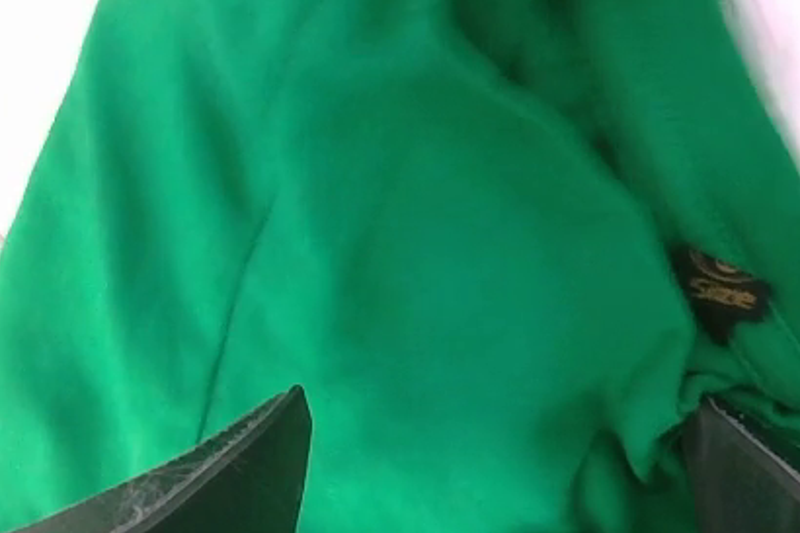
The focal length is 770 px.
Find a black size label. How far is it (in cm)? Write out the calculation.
Location: (726, 289)
Edge pixels: (697, 250), (745, 322)
Size in pixels = √((745 − 697)² + (322 − 250)²) = 87 px
Physical size ≈ 1.6 cm
Distance = focal length × physical size / size in pixels = 770 × 1.6 / 87 = 14.2 cm
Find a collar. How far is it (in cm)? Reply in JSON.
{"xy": [699, 129], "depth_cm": 13.8}
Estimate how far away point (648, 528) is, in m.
0.160
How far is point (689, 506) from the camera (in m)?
0.158
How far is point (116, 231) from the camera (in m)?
0.162
